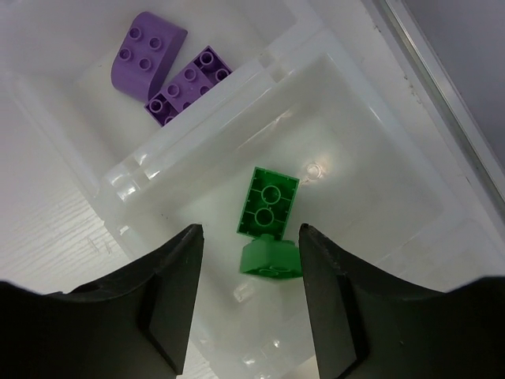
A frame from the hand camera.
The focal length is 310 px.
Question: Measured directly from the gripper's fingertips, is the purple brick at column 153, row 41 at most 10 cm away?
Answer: no

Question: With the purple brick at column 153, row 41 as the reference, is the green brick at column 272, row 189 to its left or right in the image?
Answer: right

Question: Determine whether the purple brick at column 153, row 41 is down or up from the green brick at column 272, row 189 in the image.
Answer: up

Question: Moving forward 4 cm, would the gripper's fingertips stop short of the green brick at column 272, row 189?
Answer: yes

